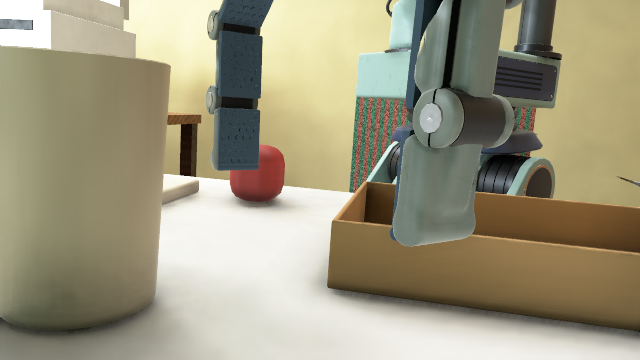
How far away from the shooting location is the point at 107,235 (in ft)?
0.642

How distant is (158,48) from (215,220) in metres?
3.876

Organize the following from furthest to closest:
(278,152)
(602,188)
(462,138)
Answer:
(602,188)
(278,152)
(462,138)

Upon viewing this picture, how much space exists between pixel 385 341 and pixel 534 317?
0.086 metres

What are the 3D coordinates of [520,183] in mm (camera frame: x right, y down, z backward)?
(324, 6, -785)

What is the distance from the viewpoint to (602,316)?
234 millimetres

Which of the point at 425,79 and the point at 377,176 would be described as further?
the point at 377,176

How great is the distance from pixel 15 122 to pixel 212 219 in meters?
0.223

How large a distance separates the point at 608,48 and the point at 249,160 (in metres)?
3.685

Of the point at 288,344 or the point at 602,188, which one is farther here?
the point at 602,188

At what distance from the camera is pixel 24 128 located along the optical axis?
178mm

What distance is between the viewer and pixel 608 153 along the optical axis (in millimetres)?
3345

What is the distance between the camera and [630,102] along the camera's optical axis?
3.276m

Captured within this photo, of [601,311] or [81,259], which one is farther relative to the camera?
[601,311]

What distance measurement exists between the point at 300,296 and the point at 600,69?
3.676 meters

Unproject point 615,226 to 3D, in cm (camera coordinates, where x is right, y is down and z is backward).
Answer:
(22.1, 3.5, -36.4)

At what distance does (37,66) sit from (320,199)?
1.161ft

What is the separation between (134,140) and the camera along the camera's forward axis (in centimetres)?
19.7

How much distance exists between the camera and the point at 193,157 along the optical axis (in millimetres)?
2774

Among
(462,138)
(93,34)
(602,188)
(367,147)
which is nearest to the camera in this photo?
(462,138)

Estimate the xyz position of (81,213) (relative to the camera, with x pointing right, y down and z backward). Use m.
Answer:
(-0.093, 0.013, -0.188)

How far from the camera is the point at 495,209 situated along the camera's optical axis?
0.380 metres

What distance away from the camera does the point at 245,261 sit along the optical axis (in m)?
0.296
